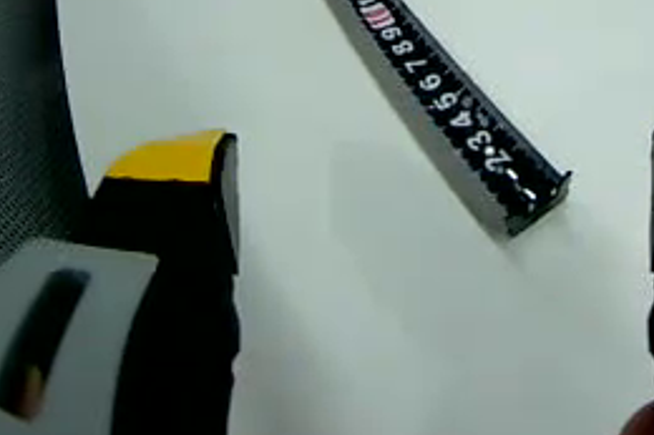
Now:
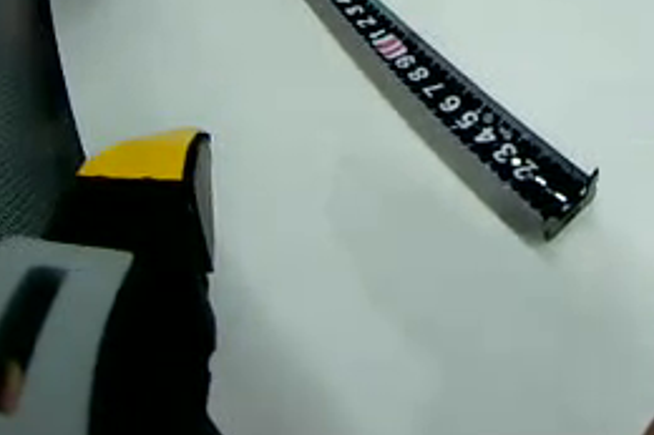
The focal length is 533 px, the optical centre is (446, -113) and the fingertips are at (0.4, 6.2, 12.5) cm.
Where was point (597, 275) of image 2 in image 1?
[572, 274]
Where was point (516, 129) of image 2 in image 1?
[494, 117]
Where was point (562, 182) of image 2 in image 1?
[533, 178]
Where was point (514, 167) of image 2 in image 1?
[486, 156]
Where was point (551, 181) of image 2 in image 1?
[523, 176]
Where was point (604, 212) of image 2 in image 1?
[576, 212]
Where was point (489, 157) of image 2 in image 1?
[462, 143]
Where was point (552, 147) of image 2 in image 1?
[527, 140]
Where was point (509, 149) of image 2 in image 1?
[484, 137]
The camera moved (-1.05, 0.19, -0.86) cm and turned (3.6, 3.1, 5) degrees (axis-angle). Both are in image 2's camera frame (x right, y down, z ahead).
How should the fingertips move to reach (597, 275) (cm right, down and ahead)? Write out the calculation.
In image 1: (572, 274)
Lens distortion: too large to triangulate
Estimated depth ≈ 13.4 cm
Right of the camera ≈ 4.9 cm
Down from the camera ≈ 12.6 cm
From the fingertips = (right, down, depth) - fingertips = (4.9, 12.6, 13.4) - (0.4, 6.2, 12.5) = (4.5, 6.4, 0.9) cm
Between the fingers? no
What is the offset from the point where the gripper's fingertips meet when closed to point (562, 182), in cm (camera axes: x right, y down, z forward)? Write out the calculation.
In image 1: (533, 178)
Lens distortion: too large to triangulate
Estimated depth ≈ 15.4 cm
Right of the camera ≈ 3.8 cm
Down from the camera ≈ 9.8 cm
From the fingertips = (right, down, depth) - fingertips = (3.8, 9.8, 15.4) - (0.4, 6.2, 12.5) = (3.4, 3.6, 2.9) cm
Between the fingers? no
